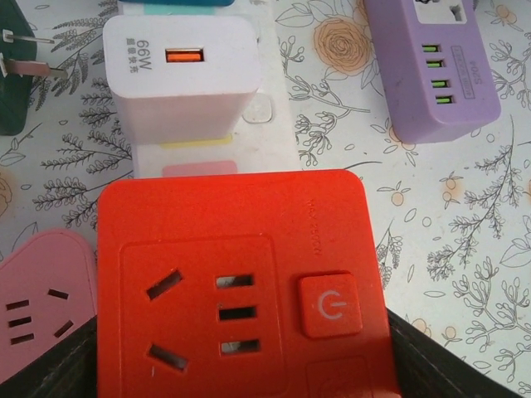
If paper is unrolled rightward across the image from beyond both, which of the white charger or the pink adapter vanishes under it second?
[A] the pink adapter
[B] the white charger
B
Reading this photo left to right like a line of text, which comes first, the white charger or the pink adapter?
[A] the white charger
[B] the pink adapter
B
